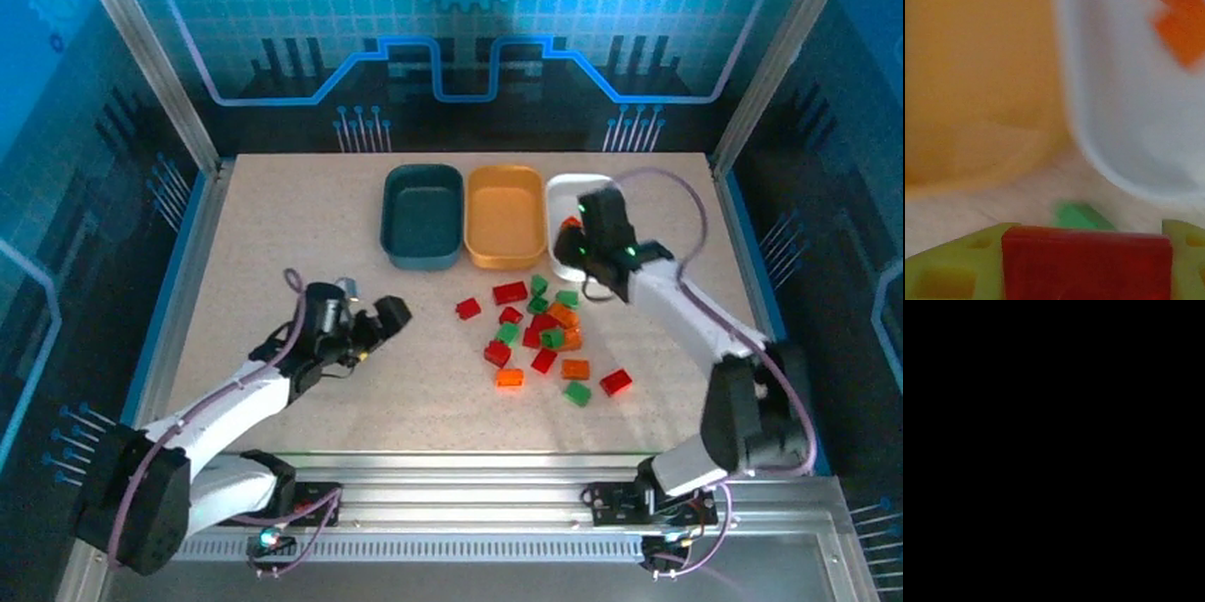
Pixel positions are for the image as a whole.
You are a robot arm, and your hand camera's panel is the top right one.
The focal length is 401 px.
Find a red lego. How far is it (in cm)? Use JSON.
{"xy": [1087, 281], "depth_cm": 6.5}
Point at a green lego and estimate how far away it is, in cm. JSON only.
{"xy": [1082, 215], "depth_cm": 21.5}
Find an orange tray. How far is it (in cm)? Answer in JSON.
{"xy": [929, 51], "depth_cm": 30.9}
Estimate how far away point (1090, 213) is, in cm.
23.0
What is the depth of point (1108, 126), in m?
0.255
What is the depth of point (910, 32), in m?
0.319
